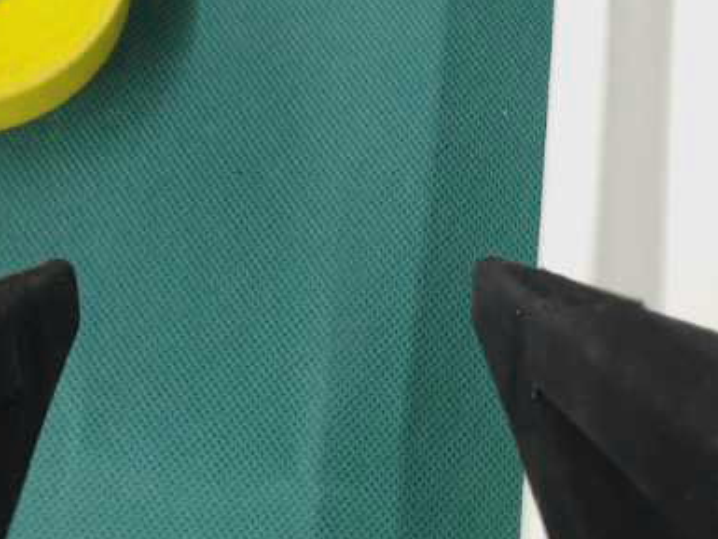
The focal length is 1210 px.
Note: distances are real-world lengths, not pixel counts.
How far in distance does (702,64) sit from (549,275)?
0.494ft

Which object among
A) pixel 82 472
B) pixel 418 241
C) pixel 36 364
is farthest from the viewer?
pixel 418 241

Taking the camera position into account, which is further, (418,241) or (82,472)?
(418,241)

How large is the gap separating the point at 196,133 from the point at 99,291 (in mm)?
39

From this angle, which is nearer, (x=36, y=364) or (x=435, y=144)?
(x=36, y=364)

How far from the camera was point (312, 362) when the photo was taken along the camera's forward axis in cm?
24.4

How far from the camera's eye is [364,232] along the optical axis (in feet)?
0.82

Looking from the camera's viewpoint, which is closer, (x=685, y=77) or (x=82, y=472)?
(x=82, y=472)

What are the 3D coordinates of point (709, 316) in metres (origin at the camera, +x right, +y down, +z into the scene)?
(0.073, 0.010, 0.261)

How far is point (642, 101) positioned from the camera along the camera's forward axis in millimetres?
269

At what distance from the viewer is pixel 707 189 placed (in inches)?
10.54

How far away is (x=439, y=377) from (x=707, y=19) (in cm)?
10.4

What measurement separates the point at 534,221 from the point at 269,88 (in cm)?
6.2

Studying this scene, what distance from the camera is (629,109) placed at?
268mm

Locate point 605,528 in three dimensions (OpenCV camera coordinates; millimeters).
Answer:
(25, 26, 125)

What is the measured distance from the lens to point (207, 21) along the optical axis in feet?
0.84

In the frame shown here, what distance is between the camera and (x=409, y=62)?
0.26 metres

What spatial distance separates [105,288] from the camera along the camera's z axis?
0.24 metres

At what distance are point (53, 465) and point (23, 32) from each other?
83mm

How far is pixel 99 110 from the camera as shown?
9.68 inches

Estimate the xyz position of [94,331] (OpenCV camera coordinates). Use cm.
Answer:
(-5.2, 1.2, 23.6)

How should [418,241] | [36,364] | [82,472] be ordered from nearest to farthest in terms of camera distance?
1. [36,364]
2. [82,472]
3. [418,241]

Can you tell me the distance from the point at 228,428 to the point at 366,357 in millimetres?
31
